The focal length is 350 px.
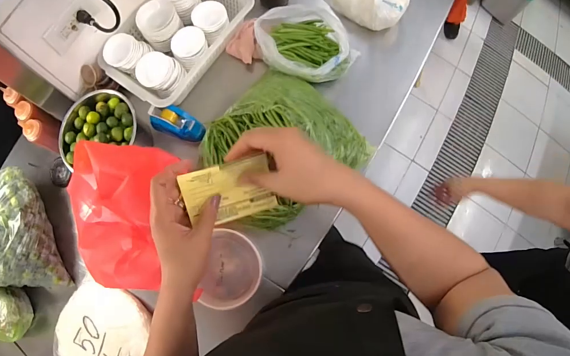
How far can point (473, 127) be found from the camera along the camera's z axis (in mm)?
1667

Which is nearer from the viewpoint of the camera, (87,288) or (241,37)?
(87,288)

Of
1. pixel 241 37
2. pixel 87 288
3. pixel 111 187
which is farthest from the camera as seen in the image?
pixel 241 37

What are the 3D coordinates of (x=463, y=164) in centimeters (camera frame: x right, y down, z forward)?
(90.7, -5.1, 162.2)

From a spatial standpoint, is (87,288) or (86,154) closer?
(86,154)

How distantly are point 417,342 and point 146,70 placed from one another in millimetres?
655

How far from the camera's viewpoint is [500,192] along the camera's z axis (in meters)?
0.58

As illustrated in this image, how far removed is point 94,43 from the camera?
63.2 centimetres

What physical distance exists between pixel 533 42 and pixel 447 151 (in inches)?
44.07

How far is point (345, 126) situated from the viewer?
63.5cm

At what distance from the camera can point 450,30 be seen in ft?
5.67

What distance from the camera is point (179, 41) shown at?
26.23 inches

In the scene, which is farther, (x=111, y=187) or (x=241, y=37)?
(x=241, y=37)

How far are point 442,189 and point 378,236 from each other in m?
0.49

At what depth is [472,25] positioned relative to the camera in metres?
1.79

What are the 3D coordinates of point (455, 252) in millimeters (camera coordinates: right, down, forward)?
(208, 93, 387)

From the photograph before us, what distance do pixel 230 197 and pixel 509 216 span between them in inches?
62.76

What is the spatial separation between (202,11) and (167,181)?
455 millimetres

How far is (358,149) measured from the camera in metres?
0.65

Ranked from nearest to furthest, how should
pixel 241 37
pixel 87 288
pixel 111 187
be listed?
pixel 111 187, pixel 87 288, pixel 241 37

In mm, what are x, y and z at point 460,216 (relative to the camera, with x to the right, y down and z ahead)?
(852, 200, 1552)

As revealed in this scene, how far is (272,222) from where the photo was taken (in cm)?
62.2

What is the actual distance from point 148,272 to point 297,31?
20.81 inches
